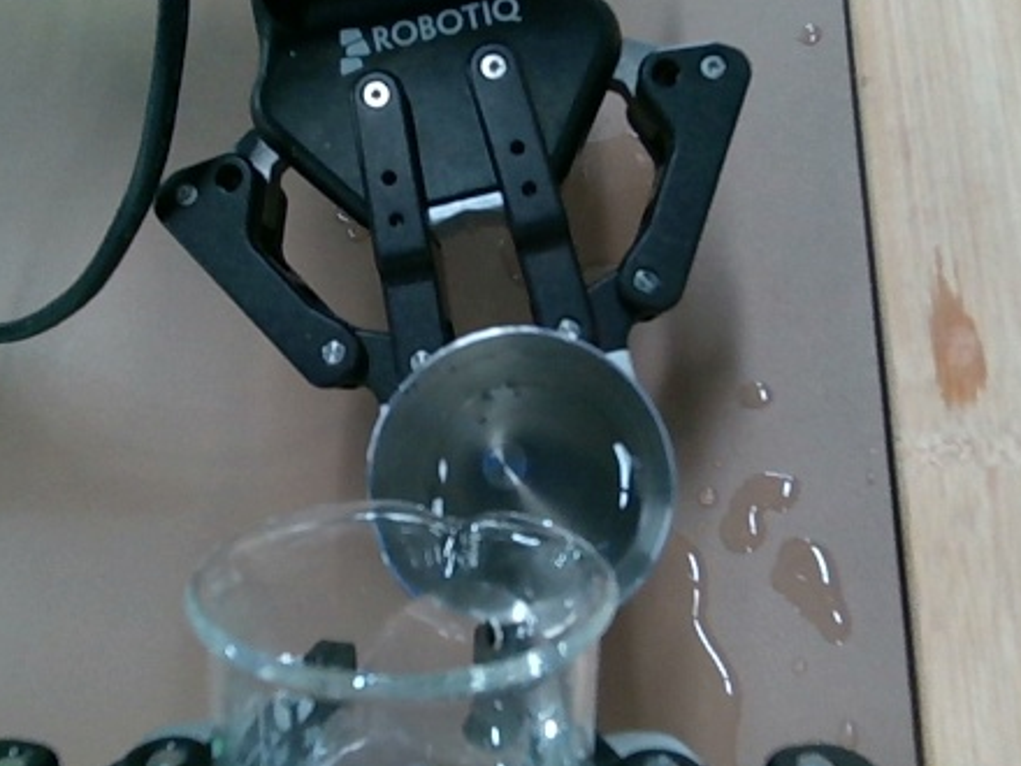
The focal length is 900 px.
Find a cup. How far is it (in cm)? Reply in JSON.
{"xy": [407, 655], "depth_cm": 14.2}
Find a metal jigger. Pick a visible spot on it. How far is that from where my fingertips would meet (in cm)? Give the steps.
Where the fingertips would meet: at (422, 686), depth ~ 16.4 cm
Metal jigger: at (518, 418), depth ~ 15.7 cm
Forward = object depth - fingertip depth = 15.7 - 16.4 = -0.7 cm
Right of the fingertips ~ 1.7 cm
Down from the fingertips ~ -4.9 cm
Total distance = sqrt(forward**2 + right**2 + down**2) = sqrt((-0.7)**2 + 1.7**2 + (-4.9)**2) = 5.2 cm
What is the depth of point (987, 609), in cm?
20.6
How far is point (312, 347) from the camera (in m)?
0.181
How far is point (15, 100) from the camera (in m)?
0.479
